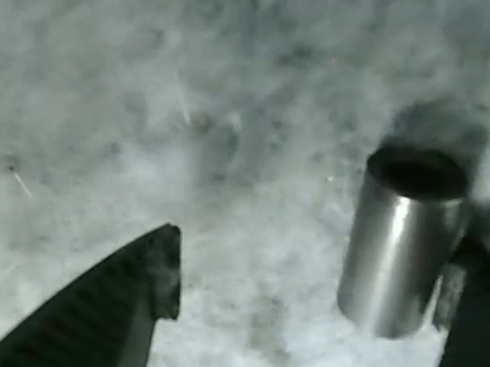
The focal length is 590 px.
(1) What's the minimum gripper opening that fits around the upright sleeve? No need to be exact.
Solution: Around 2 cm.
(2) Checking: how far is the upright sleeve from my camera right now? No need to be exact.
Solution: Around 10 cm.
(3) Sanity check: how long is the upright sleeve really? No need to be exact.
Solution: Around 4 cm.
